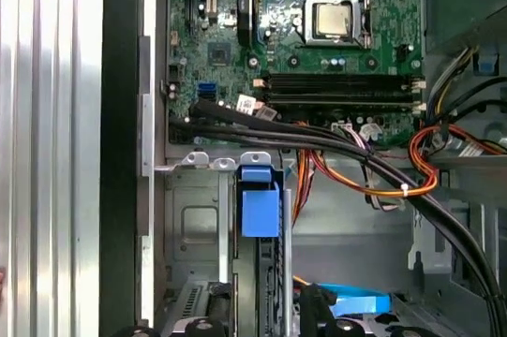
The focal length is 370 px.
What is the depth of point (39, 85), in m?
0.368
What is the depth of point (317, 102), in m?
0.318
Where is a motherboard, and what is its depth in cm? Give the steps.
Pixel: (295, 18)
Edges: (169, 34), (421, 34)
Size in the image = 421 - 169 = 252 px
Physical size: about 24.3 cm
Distance = focal length * physical size / size in the image = 370 * 24.3 / 252 = 35.7 cm
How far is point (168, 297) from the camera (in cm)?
34.8
